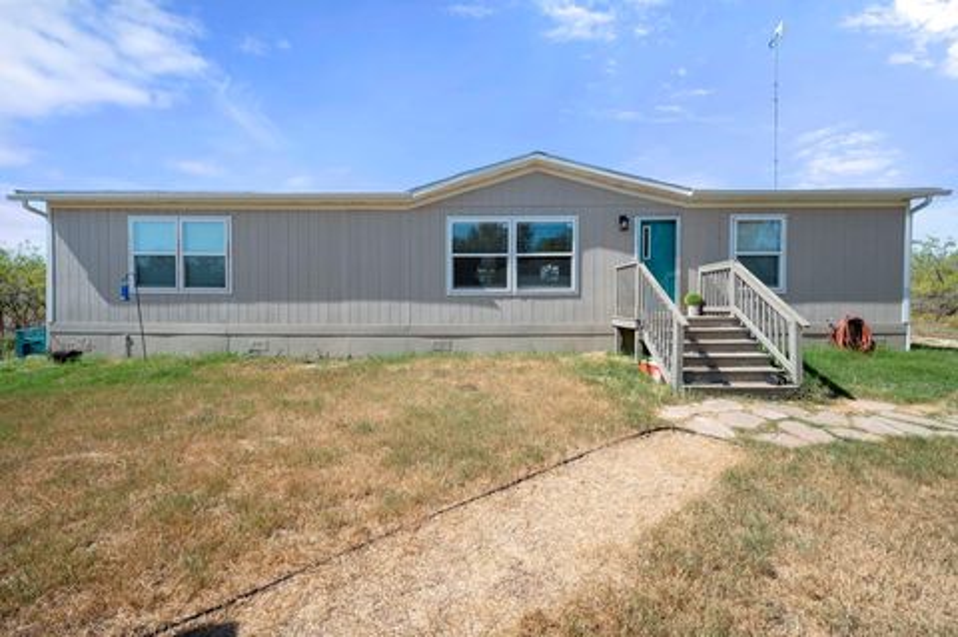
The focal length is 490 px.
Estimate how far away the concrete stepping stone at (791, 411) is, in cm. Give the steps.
Edge pixels: (776, 409), (807, 411)
Real size ≈ 34.2 cm
Size in pixels = √((807 - 776)² + (411 - 409)²) = 31 px
Depth = focal length × real size / size in pixels = 490 × 34.2 / 31 = 540.6 cm
